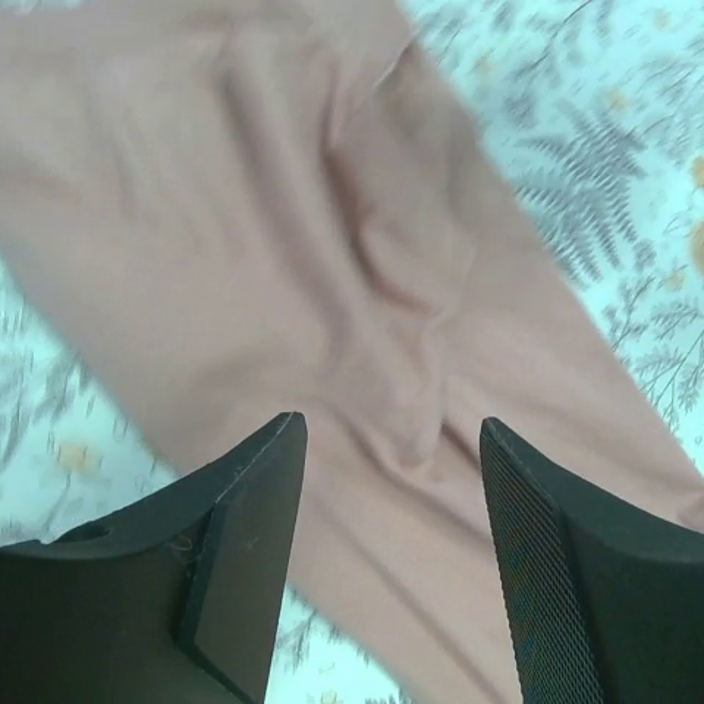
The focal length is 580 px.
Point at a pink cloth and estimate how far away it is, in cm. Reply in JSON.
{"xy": [247, 198], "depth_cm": 28.0}
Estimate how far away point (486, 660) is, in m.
0.300
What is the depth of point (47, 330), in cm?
24.5
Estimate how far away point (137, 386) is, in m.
0.255
